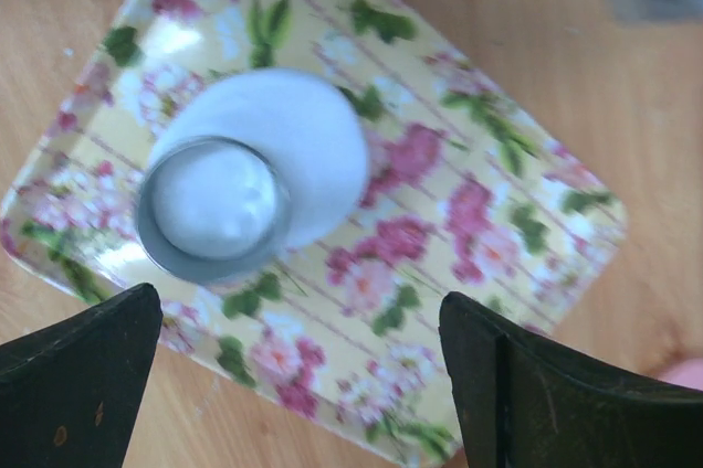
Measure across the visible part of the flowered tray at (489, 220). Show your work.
Real span ≈ 29.8 cm
Opposite edges: (92, 57), (541, 332)
Span in pixels = √((541 - 92)² + (332 - 57)²) = 527 px
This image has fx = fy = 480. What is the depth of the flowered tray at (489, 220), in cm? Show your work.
Distance from the camera = focal length × real span / span in pixels = 480 × 29.8 / 527 = 27.1 cm
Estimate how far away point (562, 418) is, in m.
0.073
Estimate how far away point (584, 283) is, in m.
0.305
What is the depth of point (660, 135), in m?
0.295
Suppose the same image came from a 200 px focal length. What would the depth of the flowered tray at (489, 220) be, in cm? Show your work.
Distance from the camera = focal length × real span / span in pixels = 200 × 29.8 / 527 = 11.3 cm
